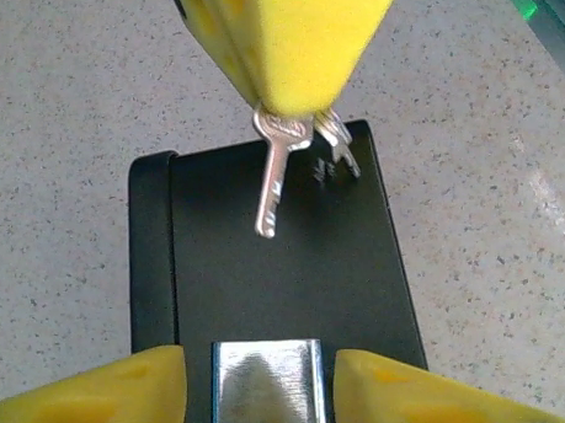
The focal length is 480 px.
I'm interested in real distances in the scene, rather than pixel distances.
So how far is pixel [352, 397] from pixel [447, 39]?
34.3 centimeters.

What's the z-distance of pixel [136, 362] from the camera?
8.3 centimeters.

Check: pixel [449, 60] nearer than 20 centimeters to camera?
No.

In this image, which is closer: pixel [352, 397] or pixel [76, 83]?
Pixel [352, 397].

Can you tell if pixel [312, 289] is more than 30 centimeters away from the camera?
No.

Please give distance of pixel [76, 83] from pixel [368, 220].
36.3 centimeters.

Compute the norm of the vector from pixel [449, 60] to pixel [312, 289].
27.8 centimeters.

